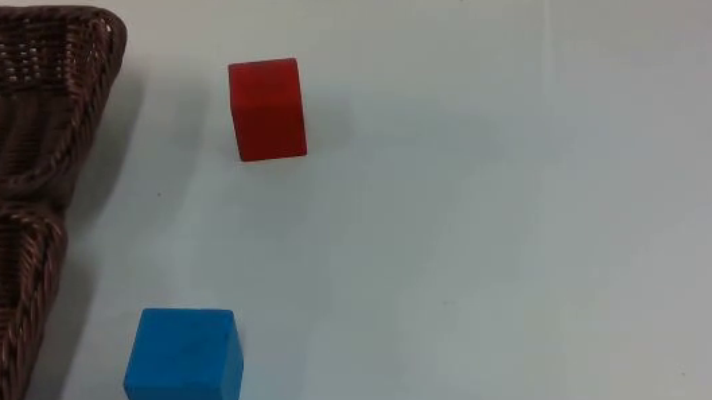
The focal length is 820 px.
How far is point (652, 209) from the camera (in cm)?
53.8
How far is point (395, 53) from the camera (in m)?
0.663
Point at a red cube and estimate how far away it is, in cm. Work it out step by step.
Position in the image: (268, 108)
Opposite edges: (262, 60), (272, 158)
Size in the image = √((272 − 262)² + (158 − 60)²) = 99 px
Physical size ≈ 6.7 cm
Distance from the camera = focal length × physical size / size in the image = 820 × 6.7 / 99 = 55.5 cm
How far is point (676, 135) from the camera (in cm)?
58.5
